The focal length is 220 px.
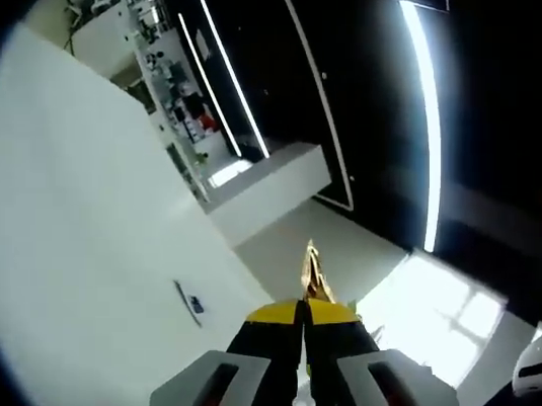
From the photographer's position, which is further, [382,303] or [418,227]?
[418,227]

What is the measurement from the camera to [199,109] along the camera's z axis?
481.7cm

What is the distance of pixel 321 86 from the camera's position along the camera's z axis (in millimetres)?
2485

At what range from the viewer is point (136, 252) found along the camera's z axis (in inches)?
6.88

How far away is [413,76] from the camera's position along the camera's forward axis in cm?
148.9

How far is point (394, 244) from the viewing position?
2.842m

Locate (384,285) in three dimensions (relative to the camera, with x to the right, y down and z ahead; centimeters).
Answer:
(149.3, 112.2, 244.8)

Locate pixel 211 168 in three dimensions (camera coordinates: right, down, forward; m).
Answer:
(-1.608, -0.904, 5.543)

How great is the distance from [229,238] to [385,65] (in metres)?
3.048

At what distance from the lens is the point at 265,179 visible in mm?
3115

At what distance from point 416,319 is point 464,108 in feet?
7.782

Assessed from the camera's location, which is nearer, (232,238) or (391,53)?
(391,53)

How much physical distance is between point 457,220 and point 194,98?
5.749 meters

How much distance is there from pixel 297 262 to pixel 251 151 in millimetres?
3297

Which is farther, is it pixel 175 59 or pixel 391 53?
pixel 175 59

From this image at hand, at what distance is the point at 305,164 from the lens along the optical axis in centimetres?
330.5

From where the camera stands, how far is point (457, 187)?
166.0 centimetres
